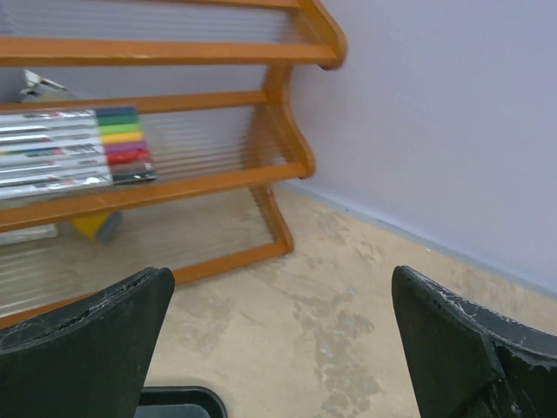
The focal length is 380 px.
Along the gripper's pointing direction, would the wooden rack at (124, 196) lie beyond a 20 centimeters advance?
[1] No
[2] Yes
1
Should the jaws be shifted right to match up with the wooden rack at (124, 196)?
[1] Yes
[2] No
2
